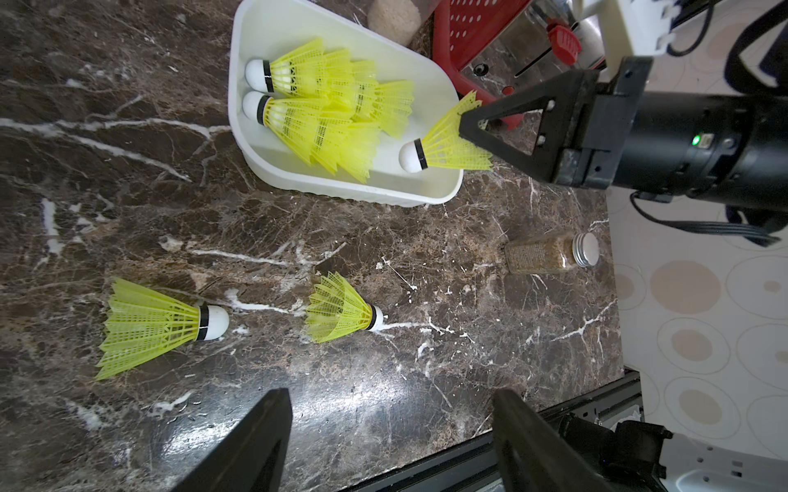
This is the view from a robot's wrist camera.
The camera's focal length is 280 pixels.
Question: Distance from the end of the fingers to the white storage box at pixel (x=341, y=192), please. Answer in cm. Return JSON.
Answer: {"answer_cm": 20.7}

